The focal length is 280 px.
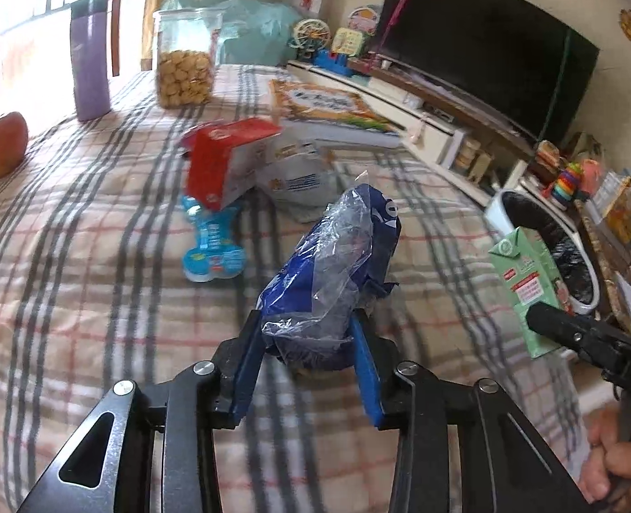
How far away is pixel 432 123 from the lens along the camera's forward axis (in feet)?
3.90

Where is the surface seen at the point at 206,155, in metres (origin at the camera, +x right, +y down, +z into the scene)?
(-0.065, -0.060, 0.151)

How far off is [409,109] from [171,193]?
1.39 metres

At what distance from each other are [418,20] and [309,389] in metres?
1.72

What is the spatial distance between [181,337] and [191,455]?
3.94 inches

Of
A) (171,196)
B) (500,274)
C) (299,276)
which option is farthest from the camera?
(171,196)

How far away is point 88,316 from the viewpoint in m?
0.12

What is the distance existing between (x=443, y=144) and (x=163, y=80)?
129.1 centimetres

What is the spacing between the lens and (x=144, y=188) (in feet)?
0.64

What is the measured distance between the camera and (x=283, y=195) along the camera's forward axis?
191 millimetres

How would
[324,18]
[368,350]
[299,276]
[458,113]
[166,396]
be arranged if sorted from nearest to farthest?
1. [166,396]
2. [368,350]
3. [299,276]
4. [458,113]
5. [324,18]

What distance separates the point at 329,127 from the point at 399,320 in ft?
0.75

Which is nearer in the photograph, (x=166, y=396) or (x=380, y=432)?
(x=166, y=396)

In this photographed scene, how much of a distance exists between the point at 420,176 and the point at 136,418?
315 mm

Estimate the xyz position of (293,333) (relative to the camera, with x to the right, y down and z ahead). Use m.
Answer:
(-0.008, 0.029, 0.102)

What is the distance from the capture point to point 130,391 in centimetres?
6.1

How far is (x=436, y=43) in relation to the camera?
3.485ft

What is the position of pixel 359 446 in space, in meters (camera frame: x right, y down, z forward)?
(0.023, 0.096, 0.116)

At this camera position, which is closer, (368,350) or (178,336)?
(368,350)

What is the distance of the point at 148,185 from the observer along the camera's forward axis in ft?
0.65

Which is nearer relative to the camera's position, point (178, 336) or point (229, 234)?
point (178, 336)

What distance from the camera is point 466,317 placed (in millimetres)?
183

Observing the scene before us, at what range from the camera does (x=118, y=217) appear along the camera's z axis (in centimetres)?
16.5
